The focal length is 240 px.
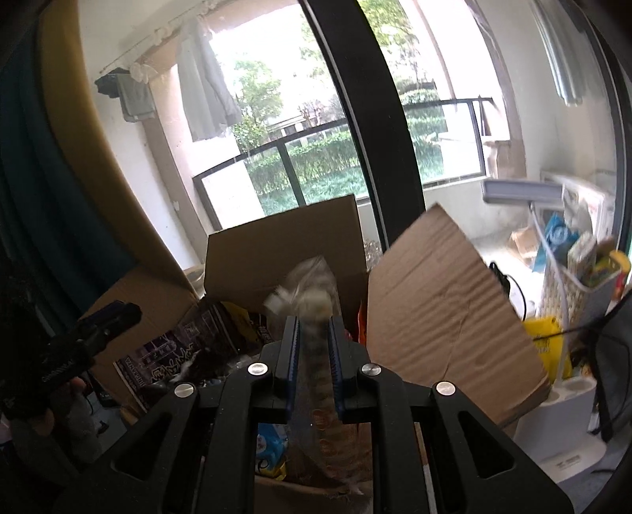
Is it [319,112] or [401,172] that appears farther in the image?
[319,112]

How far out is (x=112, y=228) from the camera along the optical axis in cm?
26.5

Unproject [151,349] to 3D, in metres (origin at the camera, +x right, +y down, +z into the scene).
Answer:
(-0.212, 0.119, 0.250)

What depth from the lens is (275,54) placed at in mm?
1222

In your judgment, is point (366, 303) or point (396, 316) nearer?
point (396, 316)

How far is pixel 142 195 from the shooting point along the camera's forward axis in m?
1.373

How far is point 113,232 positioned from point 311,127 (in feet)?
5.089

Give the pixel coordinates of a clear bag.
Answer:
(312, 301)

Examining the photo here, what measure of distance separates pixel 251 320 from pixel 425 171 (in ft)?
5.790

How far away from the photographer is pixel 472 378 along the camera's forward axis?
0.281 feet

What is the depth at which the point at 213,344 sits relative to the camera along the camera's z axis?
346mm

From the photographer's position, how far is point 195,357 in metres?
0.303

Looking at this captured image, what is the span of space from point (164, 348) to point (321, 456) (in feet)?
0.885

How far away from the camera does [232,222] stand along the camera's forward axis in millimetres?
1922

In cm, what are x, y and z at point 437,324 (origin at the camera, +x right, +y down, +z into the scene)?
(7.6, 4.0, 13.1)

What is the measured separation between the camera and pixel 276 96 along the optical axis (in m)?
1.405

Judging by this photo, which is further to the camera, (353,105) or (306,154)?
(306,154)

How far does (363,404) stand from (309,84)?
178.4 cm
